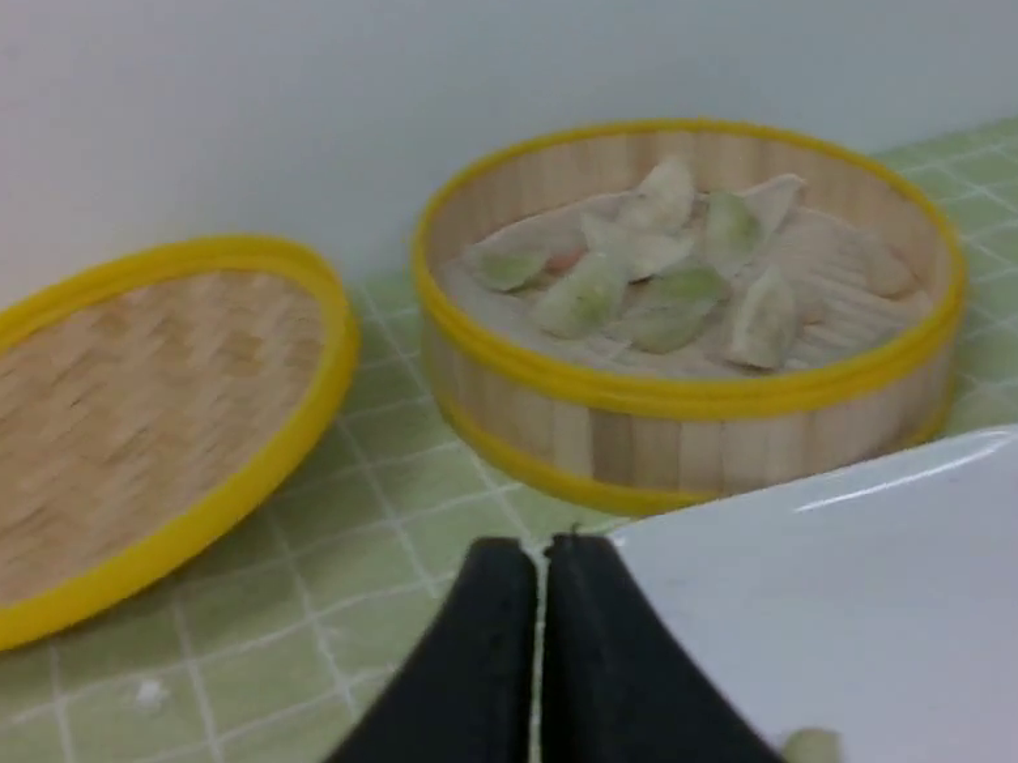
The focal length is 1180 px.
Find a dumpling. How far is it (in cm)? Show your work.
Pixel: (576, 307)
Opposite edges: (561, 277), (606, 323)
Size in the image = √((606 - 561)² + (323 - 277)²) = 64 px
Physical size ≈ 3.1 cm
Distance = focal length · physical size / size in the image = 1180 · 3.1 / 64 = 57.2 cm
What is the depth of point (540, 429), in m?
0.50
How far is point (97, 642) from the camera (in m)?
0.46
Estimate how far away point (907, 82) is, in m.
0.77
